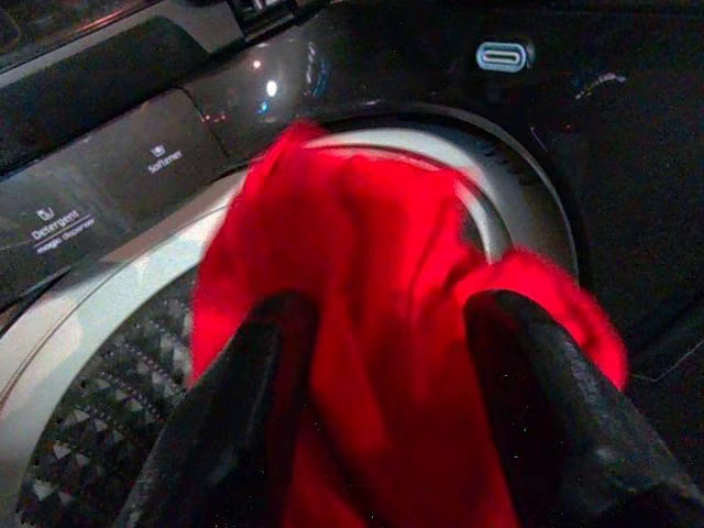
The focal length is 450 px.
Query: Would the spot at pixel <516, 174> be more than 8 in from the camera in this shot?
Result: Yes.
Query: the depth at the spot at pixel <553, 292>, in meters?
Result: ~0.125 m.
